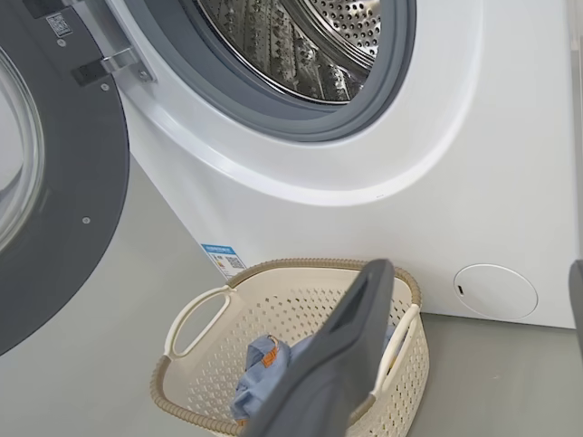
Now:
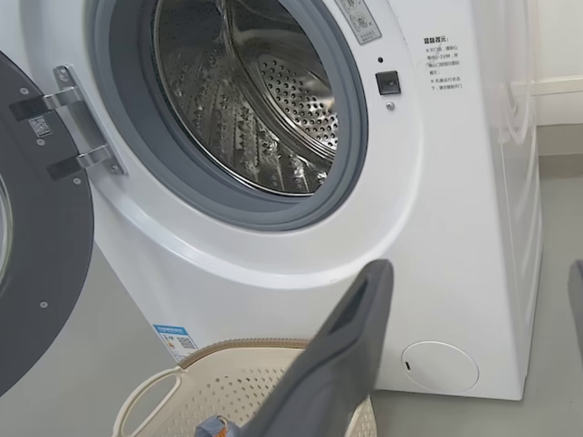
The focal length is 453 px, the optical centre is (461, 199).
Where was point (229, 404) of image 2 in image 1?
[280, 324]
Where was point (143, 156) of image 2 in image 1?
[171, 60]
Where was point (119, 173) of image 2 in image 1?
[149, 79]
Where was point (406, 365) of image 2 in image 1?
[458, 289]
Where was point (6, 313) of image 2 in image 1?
[45, 228]
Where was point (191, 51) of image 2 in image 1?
out of view
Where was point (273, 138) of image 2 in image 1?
[311, 46]
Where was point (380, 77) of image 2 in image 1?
out of view
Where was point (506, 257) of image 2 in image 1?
[579, 167]
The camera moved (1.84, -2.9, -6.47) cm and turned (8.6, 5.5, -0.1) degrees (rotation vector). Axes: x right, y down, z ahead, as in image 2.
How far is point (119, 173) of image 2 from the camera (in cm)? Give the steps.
In image 1: (149, 79)
Lens distortion: small
Corrected for the turn = (149, 79) rotated by (-8.6, -5.5, 0.1) degrees = (91, 143)
Parallax in y = 143 − 173 = -30 px
Pixels from centre = 143 − 199 = -56 px
Depth = (focal length × move down − pixels from centre × move ahead) / parallax = (453 × (-2.9) − (-56) × (-6.47)) / (-30) = (-1313.7 − 362.32) / (-30) = -1676.02 / (-30) = 55.9 cm
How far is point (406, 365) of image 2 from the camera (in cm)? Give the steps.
In image 1: (458, 289)
Lens distortion: small
Corrected for the turn = (458, 289) rotated by (-8.6, -5.5, 0.1) degrees = (413, 363)
Parallax in x = 413 − 406 = 7 px, too small to triangulate
Estimated depth ≈ 59.8 cm
